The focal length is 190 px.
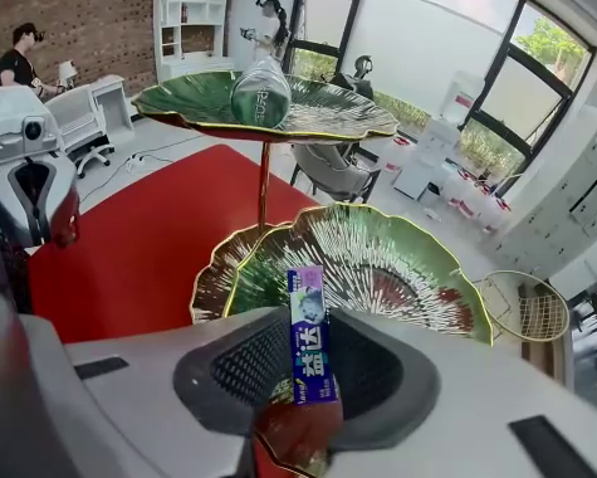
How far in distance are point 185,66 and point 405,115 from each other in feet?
9.735

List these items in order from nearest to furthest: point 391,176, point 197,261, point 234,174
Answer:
point 197,261, point 234,174, point 391,176

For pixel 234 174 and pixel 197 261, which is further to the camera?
pixel 234 174

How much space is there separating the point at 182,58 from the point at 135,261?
336.7 centimetres

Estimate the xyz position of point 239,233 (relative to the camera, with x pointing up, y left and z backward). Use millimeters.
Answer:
(8, 95, -300)

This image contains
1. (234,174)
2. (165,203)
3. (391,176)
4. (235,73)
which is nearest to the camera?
(235,73)

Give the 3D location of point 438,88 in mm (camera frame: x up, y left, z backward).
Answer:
(1699, -1613, -1457)

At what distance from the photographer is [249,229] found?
0.308 meters

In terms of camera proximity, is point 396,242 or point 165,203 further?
point 165,203

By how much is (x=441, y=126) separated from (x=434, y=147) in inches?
8.49

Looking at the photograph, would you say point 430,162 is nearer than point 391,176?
Yes

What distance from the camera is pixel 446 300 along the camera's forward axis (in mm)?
140

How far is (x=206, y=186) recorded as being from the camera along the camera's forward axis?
421 millimetres

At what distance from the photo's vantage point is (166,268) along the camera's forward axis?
0.300 meters

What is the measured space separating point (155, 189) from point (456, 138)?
2.097m

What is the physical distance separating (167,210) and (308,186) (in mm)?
1532

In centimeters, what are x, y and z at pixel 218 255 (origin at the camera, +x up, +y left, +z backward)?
(-2.7, 12.0, -27.6)

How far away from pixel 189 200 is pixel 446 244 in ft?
6.758

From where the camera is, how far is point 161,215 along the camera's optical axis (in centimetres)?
35.5

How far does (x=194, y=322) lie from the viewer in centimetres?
21.6

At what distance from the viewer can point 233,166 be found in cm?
47.5

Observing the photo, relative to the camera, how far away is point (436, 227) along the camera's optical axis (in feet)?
5.505

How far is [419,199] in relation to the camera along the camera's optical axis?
1.858 metres
